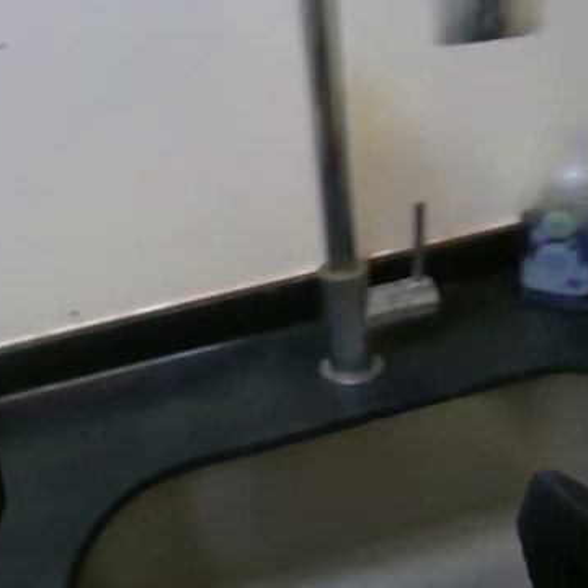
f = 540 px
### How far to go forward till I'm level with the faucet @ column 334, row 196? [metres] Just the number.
0.296

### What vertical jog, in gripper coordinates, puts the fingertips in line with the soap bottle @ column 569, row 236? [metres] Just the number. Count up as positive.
-0.089

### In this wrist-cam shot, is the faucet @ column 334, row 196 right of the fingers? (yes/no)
yes

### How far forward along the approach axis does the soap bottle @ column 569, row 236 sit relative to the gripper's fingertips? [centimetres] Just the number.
35.5

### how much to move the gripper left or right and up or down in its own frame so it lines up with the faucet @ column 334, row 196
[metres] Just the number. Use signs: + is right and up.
[+0.046, -0.038]

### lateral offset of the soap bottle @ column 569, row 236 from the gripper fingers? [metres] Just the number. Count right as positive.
+0.253

